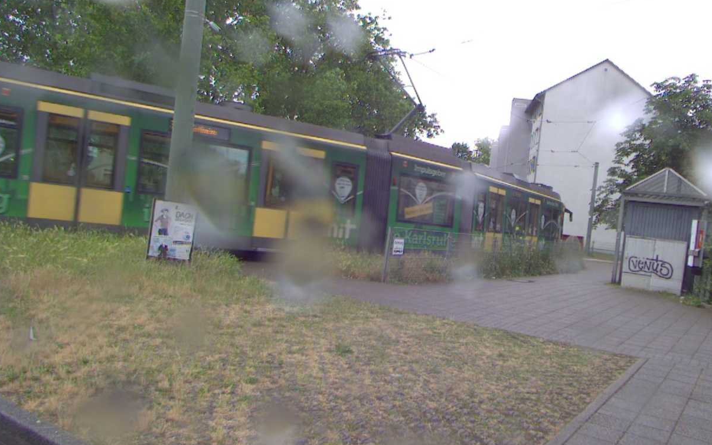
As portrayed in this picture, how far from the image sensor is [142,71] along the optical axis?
25.1 m

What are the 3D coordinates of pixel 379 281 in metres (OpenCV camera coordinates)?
(0.49, 1.16, 11.96)

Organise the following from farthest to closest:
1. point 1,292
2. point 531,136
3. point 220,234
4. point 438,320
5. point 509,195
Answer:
point 531,136, point 509,195, point 220,234, point 438,320, point 1,292

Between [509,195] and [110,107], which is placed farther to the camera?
[509,195]

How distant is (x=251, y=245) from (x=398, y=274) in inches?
137

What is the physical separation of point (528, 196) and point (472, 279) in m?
8.78

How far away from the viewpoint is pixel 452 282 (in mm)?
13239

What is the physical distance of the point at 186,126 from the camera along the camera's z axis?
958cm

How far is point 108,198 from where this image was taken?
40.2ft

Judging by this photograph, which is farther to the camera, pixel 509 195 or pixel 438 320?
pixel 509 195

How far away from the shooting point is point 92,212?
39.9 ft

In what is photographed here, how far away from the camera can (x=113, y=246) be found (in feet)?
34.4

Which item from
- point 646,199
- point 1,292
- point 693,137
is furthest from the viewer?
point 693,137

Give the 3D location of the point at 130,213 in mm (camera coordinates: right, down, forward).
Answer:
(-4492, -170, 12419)

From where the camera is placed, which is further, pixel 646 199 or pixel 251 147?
pixel 646 199

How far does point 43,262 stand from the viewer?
7887mm

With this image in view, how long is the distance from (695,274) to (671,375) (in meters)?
10.3

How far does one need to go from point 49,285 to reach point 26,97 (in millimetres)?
5578

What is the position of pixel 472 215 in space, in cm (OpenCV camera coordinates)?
(357, -20, 1756)

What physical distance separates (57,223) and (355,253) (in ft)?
19.6

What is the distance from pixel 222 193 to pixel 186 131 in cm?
374

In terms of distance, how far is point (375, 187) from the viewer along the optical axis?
15.0 metres

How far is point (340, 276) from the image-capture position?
40.6ft
